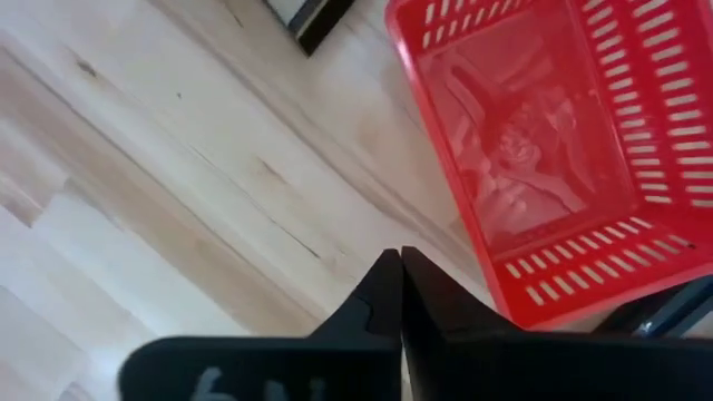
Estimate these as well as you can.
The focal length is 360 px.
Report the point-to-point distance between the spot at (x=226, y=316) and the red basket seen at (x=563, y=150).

roughly 22.1 centimeters

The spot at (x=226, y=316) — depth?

roughly 22.5 centimeters

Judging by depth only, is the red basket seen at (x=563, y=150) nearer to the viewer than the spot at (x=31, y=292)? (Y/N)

Y

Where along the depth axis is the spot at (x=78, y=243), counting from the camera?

roughly 22.5 centimeters

